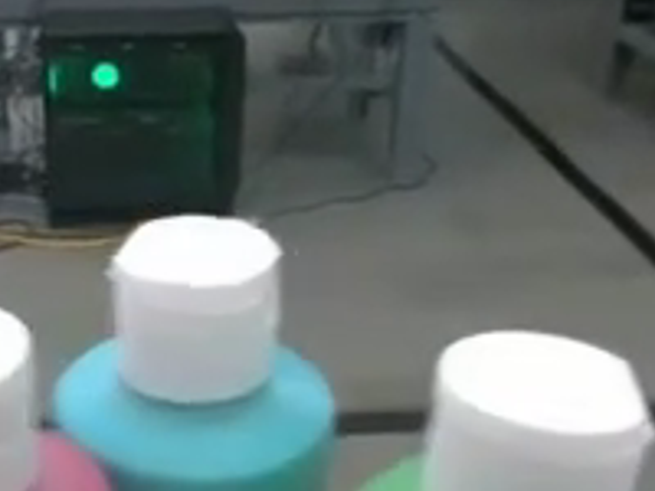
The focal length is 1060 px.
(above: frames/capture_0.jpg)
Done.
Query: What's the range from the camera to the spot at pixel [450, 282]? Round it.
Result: The spot at pixel [450, 282] has a depth from the camera of 2.5 m.
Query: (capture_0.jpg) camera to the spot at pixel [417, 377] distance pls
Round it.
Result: The spot at pixel [417, 377] is at a depth of 2.1 m.
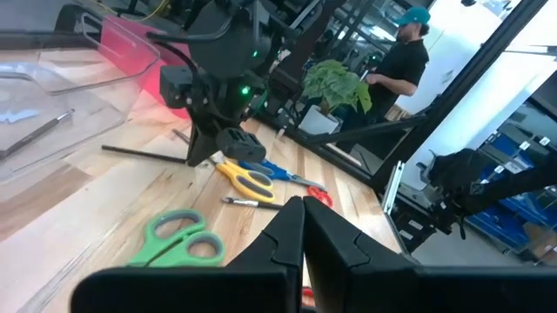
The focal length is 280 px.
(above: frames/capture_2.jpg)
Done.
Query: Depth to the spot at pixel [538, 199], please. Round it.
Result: The estimated depth of the spot at pixel [538, 199] from the camera is 4.0 m.
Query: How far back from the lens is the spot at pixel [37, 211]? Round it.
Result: The spot at pixel [37, 211] lies at roughly 0.2 m from the camera.
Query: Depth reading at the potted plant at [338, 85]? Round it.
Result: Judging by eye, the potted plant at [338, 85] is 0.7 m from the camera.
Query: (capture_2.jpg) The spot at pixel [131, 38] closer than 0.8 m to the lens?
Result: yes
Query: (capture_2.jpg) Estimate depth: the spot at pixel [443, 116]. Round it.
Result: The estimated depth of the spot at pixel [443, 116] from the camera is 0.7 m.
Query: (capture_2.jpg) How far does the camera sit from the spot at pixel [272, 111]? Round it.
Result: The spot at pixel [272, 111] sits 0.7 m from the camera.
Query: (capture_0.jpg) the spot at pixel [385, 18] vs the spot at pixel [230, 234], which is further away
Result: Ranking the spot at pixel [385, 18] and the spot at pixel [230, 234] by depth, the farther comes out as the spot at pixel [385, 18].
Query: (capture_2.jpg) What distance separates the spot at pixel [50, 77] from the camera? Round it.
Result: The spot at pixel [50, 77] sits 0.4 m from the camera.
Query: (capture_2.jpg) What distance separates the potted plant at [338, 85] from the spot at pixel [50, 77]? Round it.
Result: Taking depth into account, the potted plant at [338, 85] and the spot at pixel [50, 77] are 0.6 m apart.
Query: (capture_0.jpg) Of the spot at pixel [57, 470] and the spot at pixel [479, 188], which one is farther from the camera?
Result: Ranking the spot at pixel [479, 188] and the spot at pixel [57, 470] by depth, the farther comes out as the spot at pixel [479, 188].
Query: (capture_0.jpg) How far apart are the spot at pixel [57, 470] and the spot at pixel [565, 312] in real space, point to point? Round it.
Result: The distance from the spot at pixel [57, 470] to the spot at pixel [565, 312] is 2.3 m.
